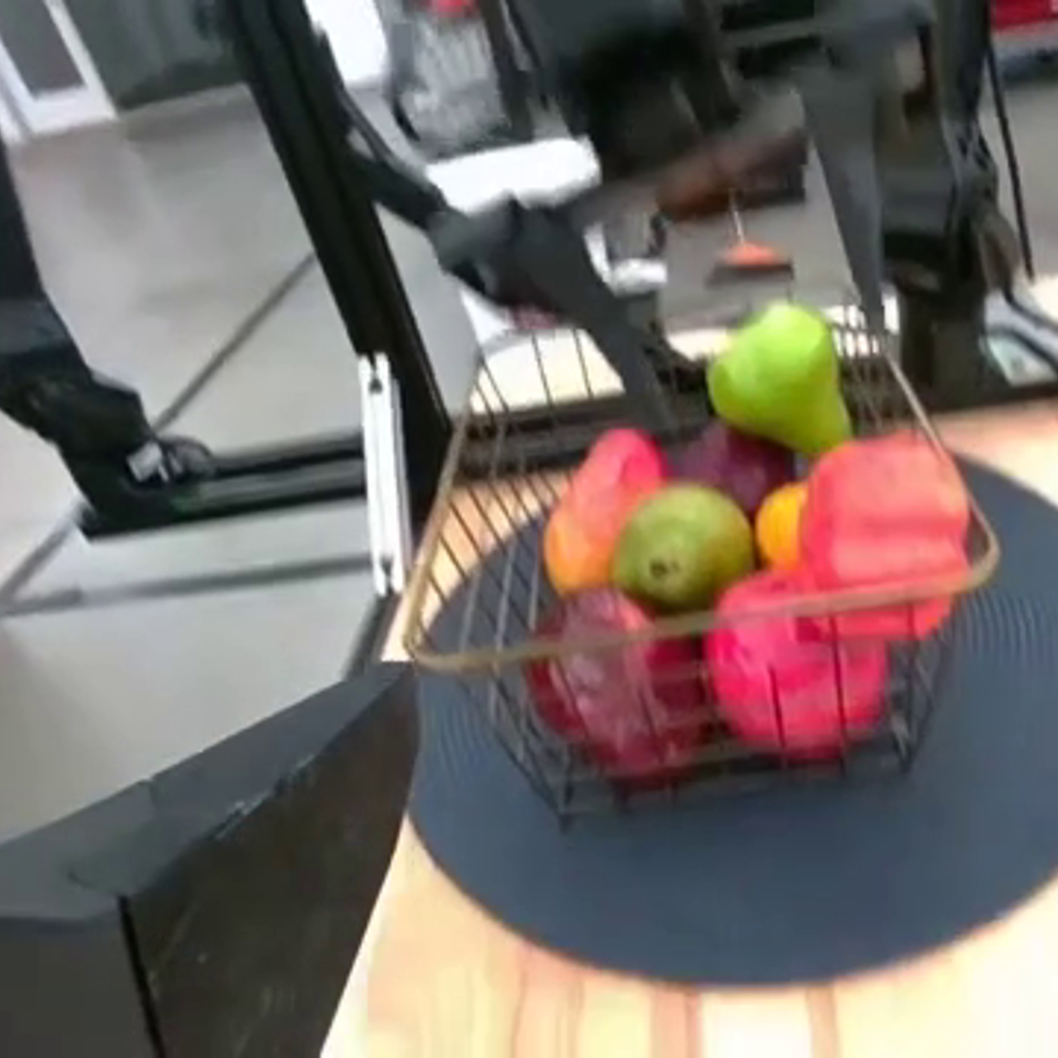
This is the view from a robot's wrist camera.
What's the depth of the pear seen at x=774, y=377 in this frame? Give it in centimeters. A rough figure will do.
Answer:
Its depth is about 49 cm.
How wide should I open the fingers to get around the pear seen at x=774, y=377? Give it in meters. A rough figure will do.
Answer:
It's about 0.07 m across.
